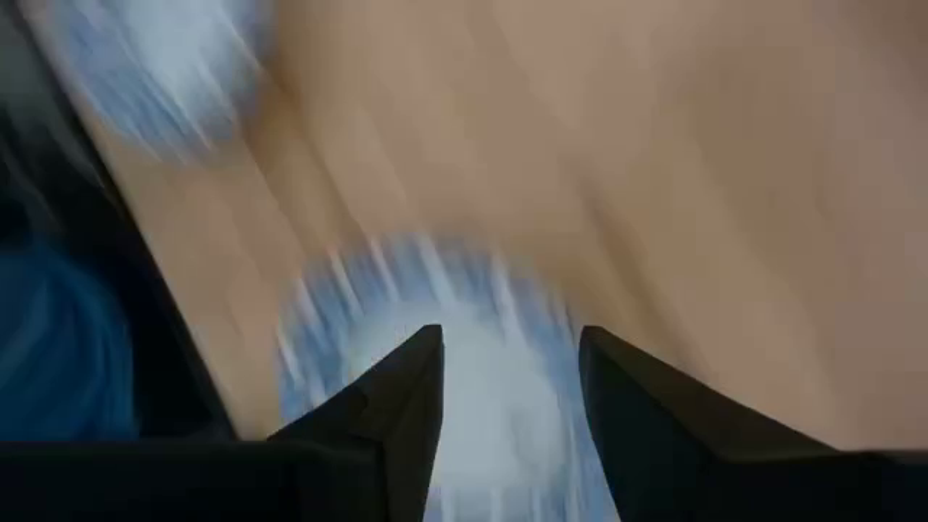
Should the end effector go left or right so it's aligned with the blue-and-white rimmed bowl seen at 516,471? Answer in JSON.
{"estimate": "right"}
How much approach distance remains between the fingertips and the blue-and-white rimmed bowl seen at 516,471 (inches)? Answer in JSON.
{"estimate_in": 4.2}
